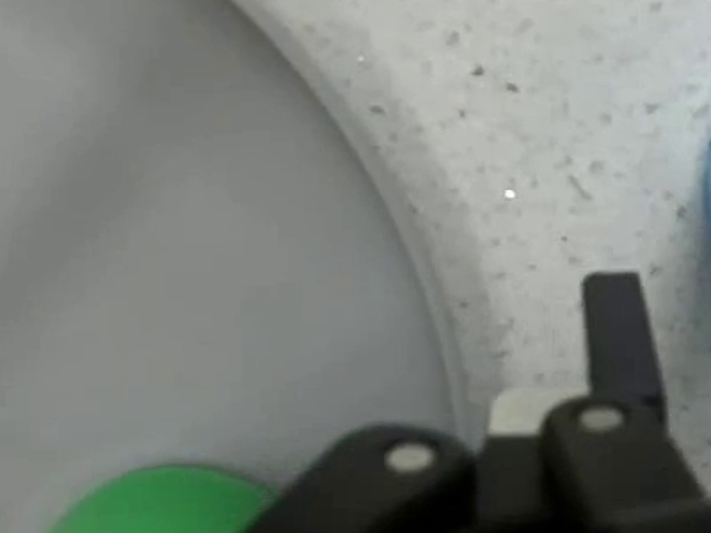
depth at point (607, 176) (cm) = 24.1
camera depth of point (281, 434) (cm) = 25.7
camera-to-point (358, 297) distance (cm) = 24.4
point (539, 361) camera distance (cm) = 25.4
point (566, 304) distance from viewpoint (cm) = 25.0
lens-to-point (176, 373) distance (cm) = 25.5
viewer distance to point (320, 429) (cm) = 25.6
